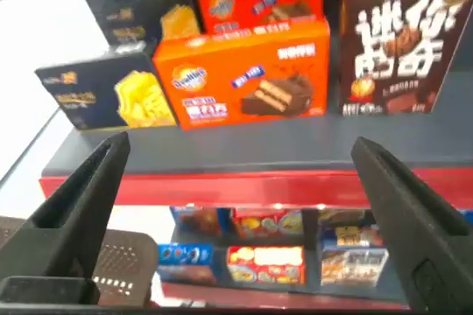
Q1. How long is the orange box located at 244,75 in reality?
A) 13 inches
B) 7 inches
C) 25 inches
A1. B

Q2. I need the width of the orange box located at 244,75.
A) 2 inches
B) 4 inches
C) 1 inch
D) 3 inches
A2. B

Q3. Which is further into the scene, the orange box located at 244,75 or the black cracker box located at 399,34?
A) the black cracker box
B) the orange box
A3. B

